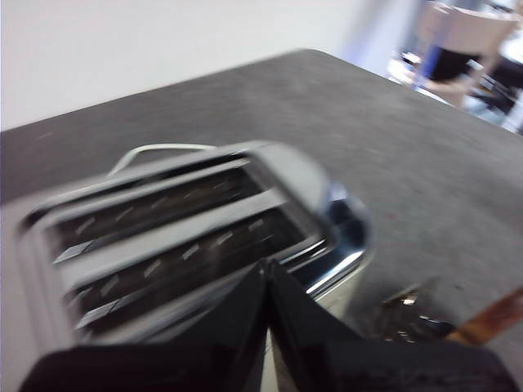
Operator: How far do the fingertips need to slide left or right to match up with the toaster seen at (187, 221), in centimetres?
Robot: Left: 5.2 centimetres
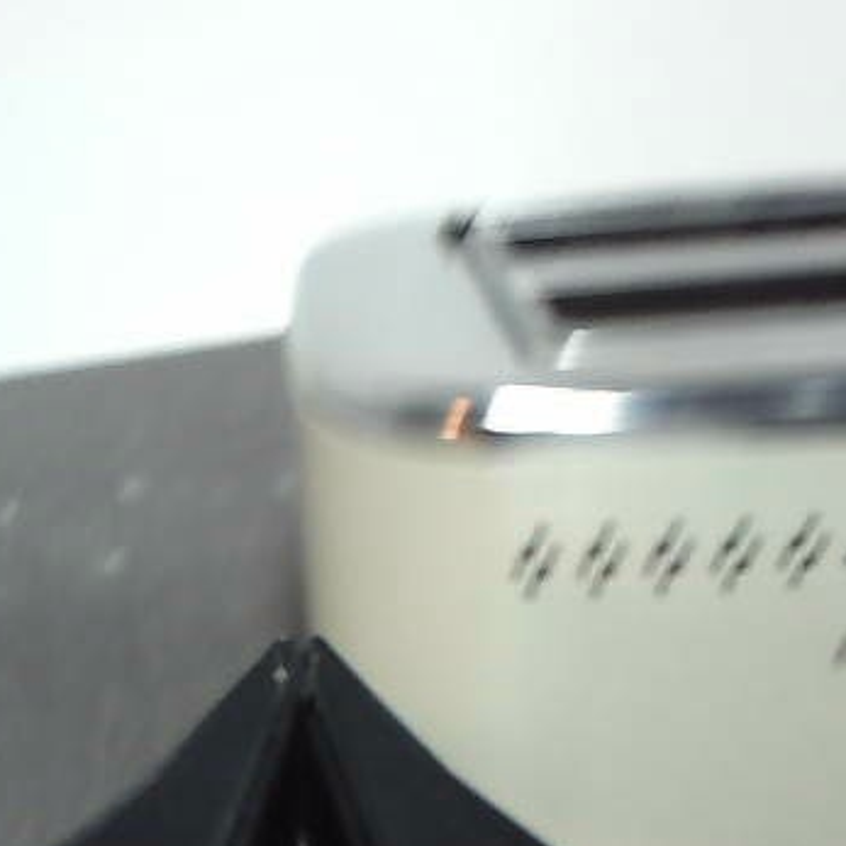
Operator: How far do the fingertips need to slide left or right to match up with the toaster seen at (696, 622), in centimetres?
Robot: Right: 8.1 centimetres
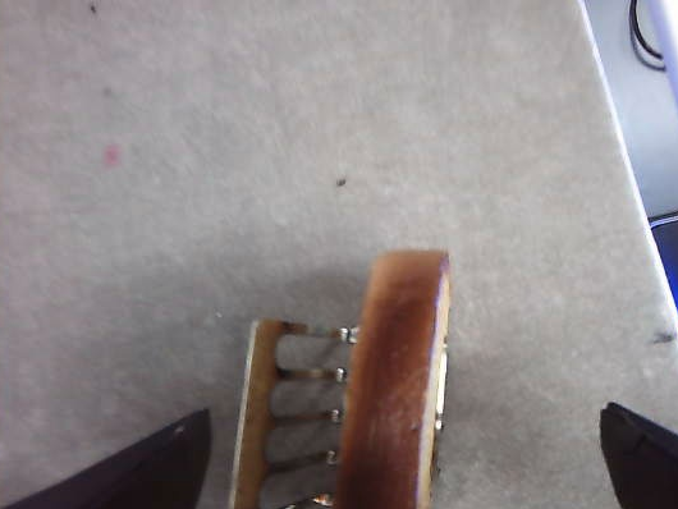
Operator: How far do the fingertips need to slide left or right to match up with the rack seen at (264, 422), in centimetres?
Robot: Left: 5.6 centimetres
